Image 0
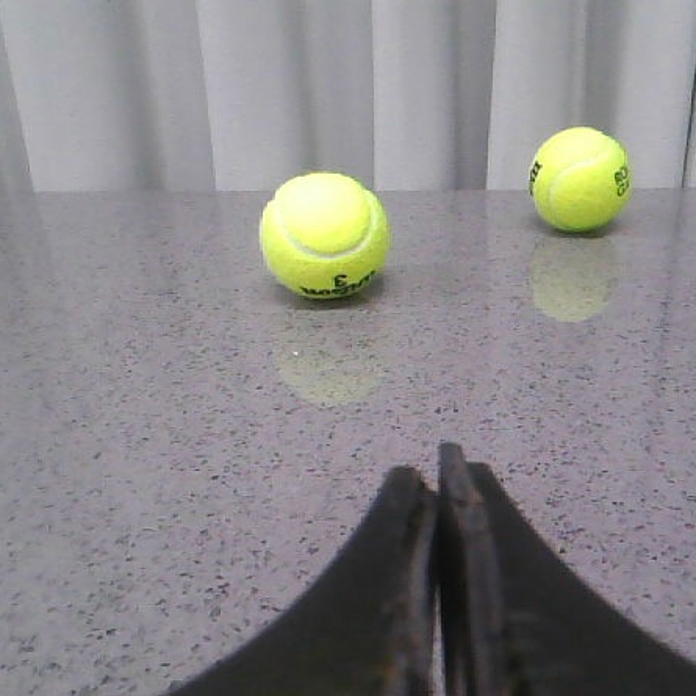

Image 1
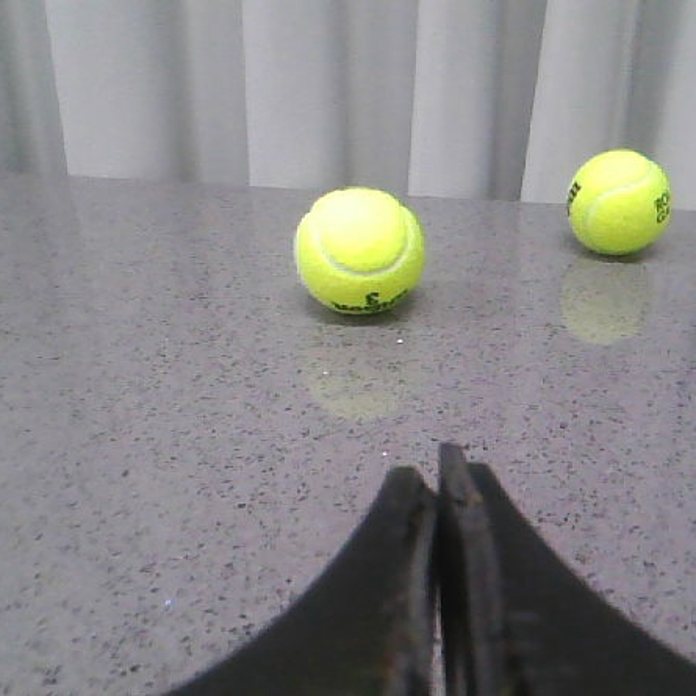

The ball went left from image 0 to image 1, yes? no
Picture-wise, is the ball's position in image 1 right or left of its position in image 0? right
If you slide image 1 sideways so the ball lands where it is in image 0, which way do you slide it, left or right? left
